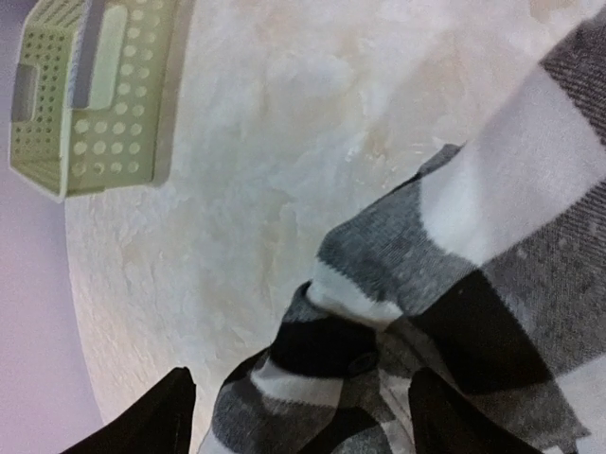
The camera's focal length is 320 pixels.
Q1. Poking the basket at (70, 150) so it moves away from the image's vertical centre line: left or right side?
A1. right

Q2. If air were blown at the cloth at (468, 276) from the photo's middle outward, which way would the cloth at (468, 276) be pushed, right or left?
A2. right

